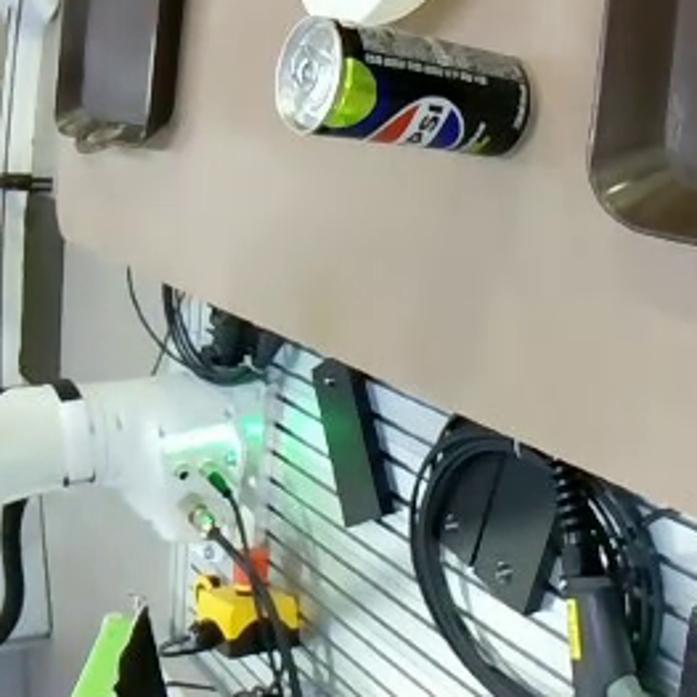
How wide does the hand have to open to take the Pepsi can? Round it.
That'd be about 5 centimetres.
